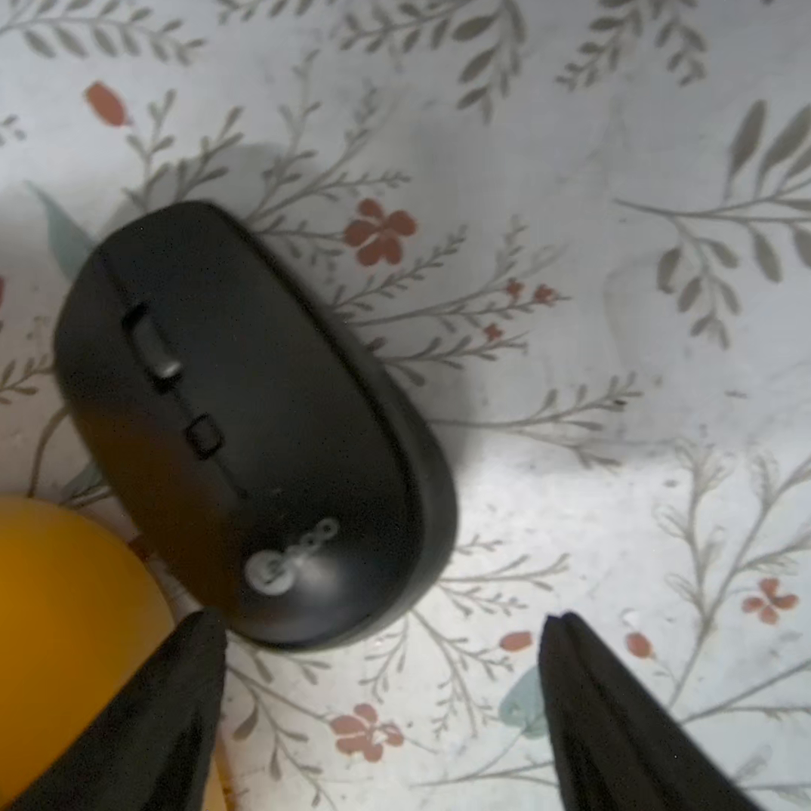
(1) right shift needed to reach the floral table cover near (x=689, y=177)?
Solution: yes
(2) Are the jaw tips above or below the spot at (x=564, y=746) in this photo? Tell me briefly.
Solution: In the photo, the jaw tips are above the spot at (x=564, y=746).
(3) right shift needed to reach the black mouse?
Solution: no
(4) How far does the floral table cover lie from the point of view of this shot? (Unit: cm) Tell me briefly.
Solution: Maybe 11.0 centimetres.
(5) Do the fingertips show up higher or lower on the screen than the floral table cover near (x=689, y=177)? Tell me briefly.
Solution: The fingertips are lower in the picture.
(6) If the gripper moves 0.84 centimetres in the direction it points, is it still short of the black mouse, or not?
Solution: yes
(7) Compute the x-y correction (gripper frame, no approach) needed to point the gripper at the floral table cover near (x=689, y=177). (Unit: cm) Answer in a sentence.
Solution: Go 6.4 centimetres to the right and 7.0 centimetres up.
